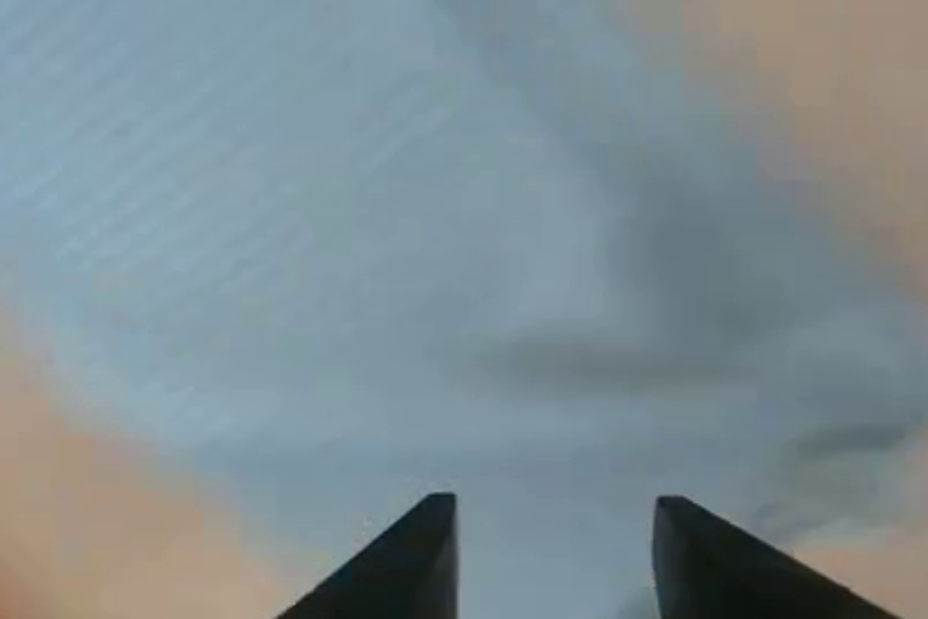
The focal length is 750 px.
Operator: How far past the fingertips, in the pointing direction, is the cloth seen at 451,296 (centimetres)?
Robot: about 12.6 cm
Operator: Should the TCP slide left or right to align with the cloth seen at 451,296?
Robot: left
